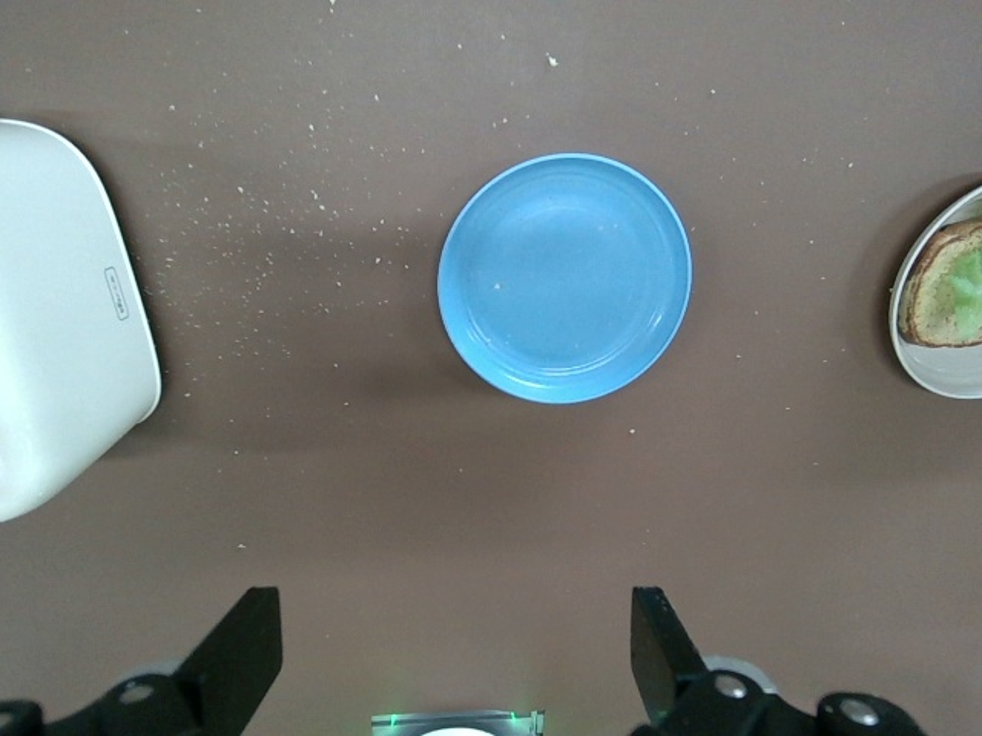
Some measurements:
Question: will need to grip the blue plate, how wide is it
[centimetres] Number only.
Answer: 20.1

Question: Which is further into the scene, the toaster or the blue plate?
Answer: blue plate

